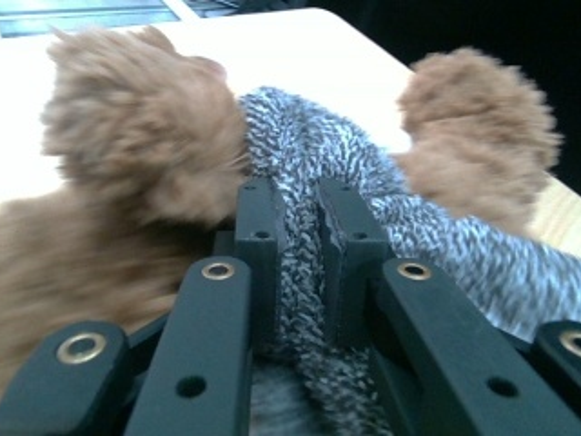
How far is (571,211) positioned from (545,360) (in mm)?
377

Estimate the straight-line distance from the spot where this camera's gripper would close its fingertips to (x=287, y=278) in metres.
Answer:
0.021

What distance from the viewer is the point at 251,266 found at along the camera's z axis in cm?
8.6

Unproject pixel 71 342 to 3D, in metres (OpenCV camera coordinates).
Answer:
(-0.035, 0.020, 0.060)

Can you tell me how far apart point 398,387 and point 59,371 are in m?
0.057

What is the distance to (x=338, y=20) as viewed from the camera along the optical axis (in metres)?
0.508

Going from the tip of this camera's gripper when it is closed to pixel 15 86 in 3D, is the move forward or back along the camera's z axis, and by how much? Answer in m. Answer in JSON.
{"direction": "forward", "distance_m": 0.164}

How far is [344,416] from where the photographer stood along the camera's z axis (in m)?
0.093

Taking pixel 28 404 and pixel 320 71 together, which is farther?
pixel 320 71

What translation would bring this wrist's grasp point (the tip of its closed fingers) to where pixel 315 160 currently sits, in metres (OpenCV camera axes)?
(0.009, -0.014, 0.021)

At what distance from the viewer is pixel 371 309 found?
8.7 cm

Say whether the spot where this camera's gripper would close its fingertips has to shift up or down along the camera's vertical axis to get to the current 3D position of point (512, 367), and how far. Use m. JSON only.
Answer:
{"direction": "down", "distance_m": 0.026}

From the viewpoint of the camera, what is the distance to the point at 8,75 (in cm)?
27.6

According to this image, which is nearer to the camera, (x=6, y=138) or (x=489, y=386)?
(x=489, y=386)

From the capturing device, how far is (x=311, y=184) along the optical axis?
4.78 inches

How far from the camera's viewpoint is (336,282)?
0.089 metres

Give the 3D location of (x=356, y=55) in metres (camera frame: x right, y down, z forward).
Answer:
(0.076, -0.188, 0.458)

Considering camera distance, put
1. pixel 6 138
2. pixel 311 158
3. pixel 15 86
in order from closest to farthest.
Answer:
1. pixel 311 158
2. pixel 6 138
3. pixel 15 86

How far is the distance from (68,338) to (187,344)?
2.0cm

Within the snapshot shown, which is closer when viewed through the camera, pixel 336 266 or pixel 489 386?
pixel 489 386

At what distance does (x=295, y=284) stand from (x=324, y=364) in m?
0.020

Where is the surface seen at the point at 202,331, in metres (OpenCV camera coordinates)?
(-0.014, 0.018, 0.062)

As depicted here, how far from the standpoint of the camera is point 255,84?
0.359 metres

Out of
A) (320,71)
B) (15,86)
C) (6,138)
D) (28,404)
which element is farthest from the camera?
(320,71)

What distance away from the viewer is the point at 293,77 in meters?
0.388

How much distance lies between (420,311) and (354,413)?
0.126 ft
